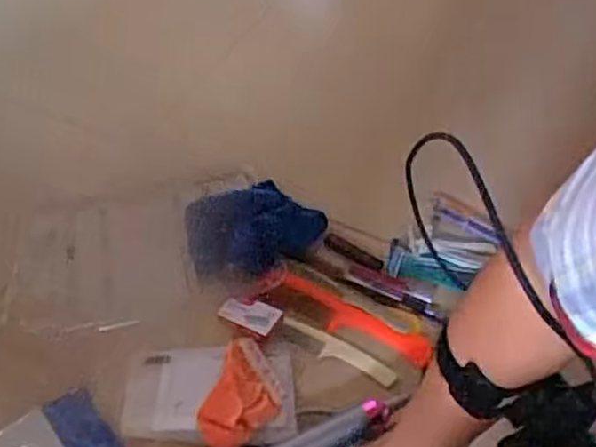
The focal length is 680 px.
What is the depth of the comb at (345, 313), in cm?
77.8
